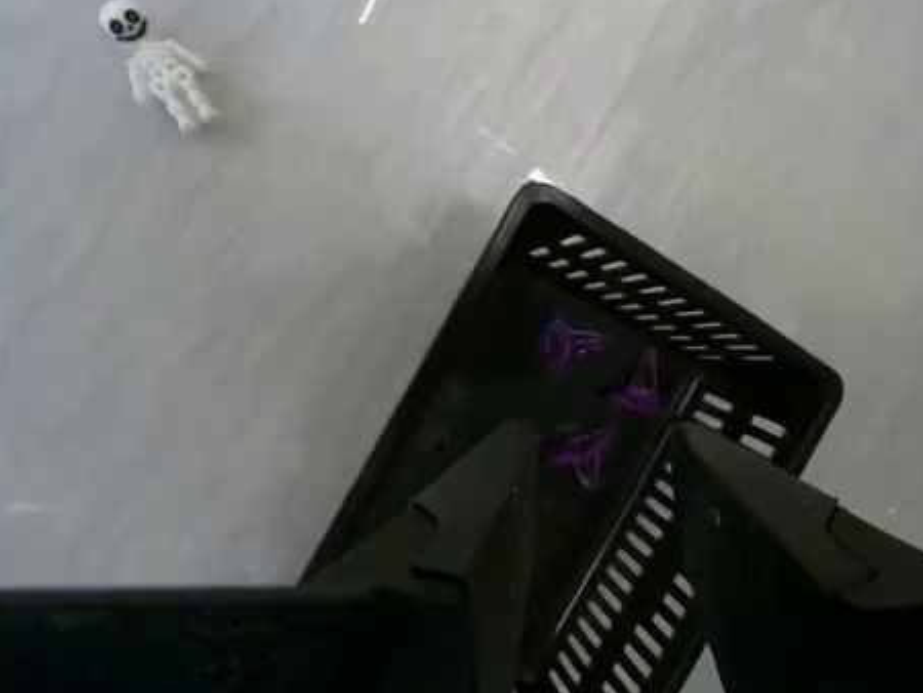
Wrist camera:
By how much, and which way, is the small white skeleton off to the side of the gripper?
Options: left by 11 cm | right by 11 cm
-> left by 11 cm
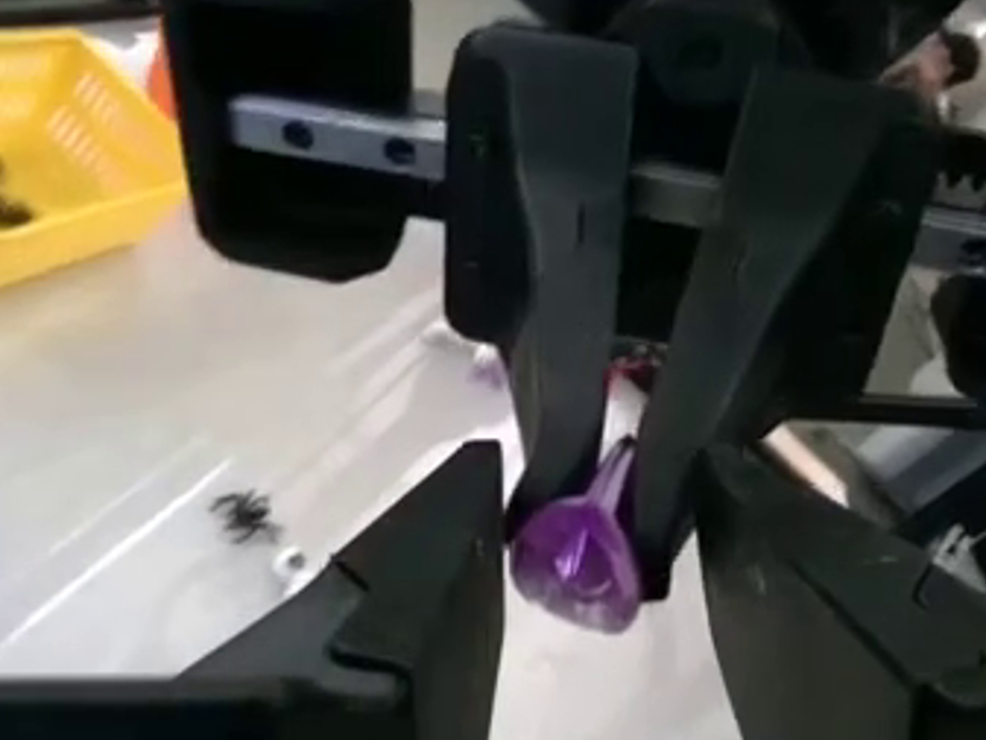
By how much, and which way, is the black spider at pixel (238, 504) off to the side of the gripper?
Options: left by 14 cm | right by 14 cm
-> left by 14 cm
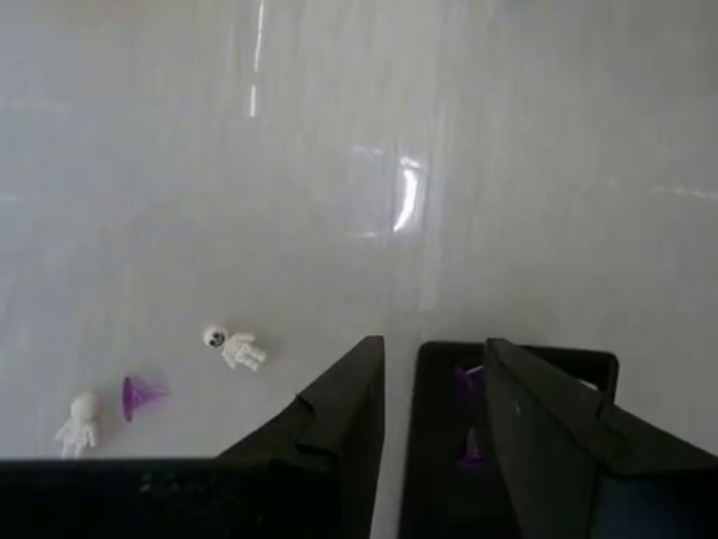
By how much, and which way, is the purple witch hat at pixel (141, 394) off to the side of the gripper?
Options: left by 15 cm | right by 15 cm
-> left by 15 cm
